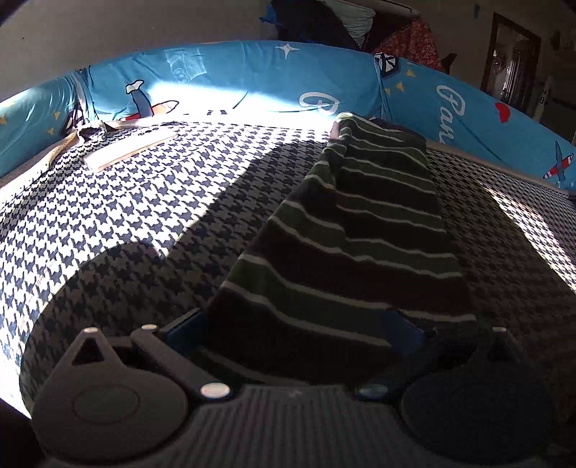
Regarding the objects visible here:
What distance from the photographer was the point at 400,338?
110 millimetres

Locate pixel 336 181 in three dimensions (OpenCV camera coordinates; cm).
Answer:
(5.0, -7.8, 30.7)

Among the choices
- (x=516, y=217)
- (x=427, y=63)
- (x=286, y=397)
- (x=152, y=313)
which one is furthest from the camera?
(x=427, y=63)

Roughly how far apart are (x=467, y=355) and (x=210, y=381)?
0.09 meters

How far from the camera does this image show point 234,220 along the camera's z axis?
262 millimetres

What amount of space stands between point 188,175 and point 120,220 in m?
0.11

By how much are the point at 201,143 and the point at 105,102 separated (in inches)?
13.86

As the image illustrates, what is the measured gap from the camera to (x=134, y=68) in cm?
42.0

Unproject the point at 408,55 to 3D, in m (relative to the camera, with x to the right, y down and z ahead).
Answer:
(0.574, -0.971, 1.003)

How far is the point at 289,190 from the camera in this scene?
0.31 meters

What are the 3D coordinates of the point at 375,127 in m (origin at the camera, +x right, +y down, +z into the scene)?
(0.148, -0.220, 0.440)

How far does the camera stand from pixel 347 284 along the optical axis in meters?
0.20

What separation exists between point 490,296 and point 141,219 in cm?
36.8

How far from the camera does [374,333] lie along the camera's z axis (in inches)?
6.85

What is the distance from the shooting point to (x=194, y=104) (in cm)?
47.3

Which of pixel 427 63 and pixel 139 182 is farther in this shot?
pixel 427 63

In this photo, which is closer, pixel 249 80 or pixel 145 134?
pixel 145 134

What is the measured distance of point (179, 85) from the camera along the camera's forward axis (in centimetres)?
45.4

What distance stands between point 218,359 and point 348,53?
57.1 centimetres

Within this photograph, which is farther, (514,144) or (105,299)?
(514,144)

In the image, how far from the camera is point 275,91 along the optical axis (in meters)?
0.47

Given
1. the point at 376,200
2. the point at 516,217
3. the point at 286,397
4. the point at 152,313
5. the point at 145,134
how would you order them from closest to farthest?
the point at 286,397
the point at 152,313
the point at 376,200
the point at 516,217
the point at 145,134

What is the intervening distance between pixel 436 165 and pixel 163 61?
0.60m
